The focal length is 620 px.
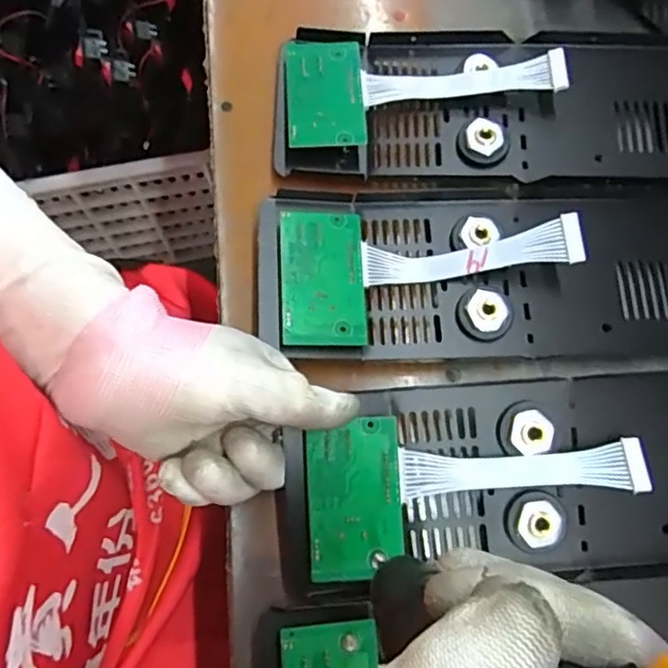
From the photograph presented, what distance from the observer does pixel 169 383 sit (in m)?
0.25

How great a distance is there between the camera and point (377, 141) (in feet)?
1.23

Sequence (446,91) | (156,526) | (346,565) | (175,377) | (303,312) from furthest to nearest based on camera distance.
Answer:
(156,526)
(446,91)
(303,312)
(346,565)
(175,377)

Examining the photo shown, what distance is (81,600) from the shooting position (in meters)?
0.31

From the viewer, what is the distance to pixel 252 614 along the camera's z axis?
0.31 meters

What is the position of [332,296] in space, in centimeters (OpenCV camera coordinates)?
(-0.1, -2.0, 32.8)

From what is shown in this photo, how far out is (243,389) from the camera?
0.26m

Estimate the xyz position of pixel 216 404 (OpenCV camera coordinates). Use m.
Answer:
(-0.049, 0.029, 0.259)

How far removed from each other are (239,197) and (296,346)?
0.11 meters

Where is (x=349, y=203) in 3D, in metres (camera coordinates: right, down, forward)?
(0.009, -0.074, 0.355)

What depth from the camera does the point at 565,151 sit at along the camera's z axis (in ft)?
1.21

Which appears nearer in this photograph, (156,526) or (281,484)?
(281,484)

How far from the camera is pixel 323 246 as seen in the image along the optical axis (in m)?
0.33

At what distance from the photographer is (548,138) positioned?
0.37 m

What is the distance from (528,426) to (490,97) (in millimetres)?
199

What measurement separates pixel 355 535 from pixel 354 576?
0.71 inches

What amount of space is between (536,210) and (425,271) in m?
0.08

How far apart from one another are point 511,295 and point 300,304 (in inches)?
4.58

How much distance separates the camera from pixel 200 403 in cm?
25.9

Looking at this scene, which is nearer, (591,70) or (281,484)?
(281,484)

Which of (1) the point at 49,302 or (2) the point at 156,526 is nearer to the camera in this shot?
(1) the point at 49,302

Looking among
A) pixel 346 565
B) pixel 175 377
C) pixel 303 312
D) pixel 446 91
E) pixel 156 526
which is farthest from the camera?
pixel 156 526

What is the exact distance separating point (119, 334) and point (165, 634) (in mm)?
286
